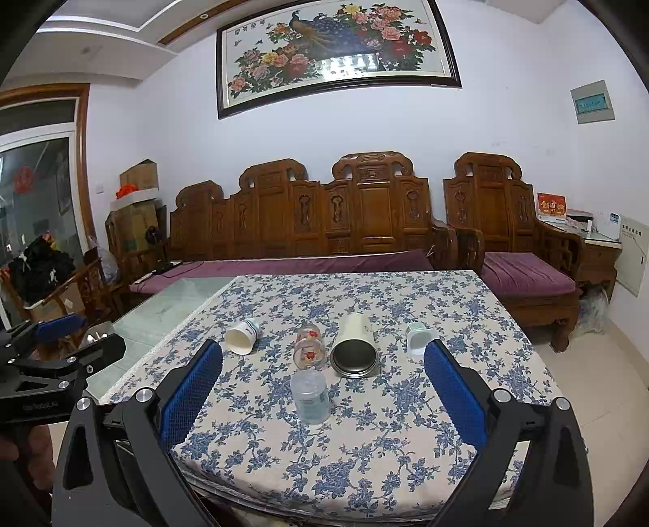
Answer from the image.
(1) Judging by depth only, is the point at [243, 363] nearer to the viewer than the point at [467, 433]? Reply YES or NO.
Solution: NO.
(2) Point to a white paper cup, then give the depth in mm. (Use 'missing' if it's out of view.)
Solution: [242, 335], 538 millimetres
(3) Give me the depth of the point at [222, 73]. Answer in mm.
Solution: 1440 millimetres.
